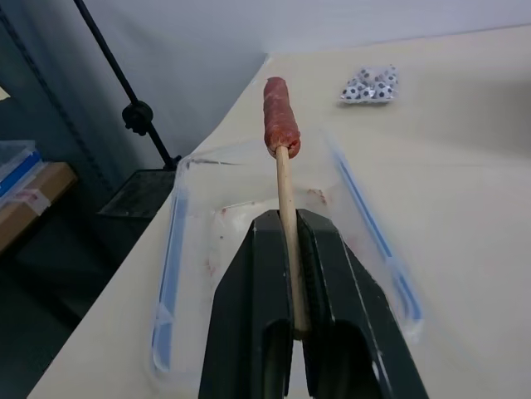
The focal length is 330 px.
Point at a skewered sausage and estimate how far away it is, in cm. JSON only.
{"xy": [280, 116], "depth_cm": 13.9}
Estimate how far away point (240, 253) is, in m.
0.075
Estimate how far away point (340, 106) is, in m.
0.450
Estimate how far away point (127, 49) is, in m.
0.792
